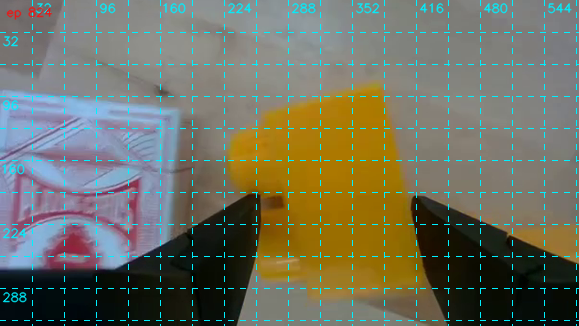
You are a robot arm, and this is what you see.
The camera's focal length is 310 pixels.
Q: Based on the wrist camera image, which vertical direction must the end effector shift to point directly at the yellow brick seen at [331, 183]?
Up.
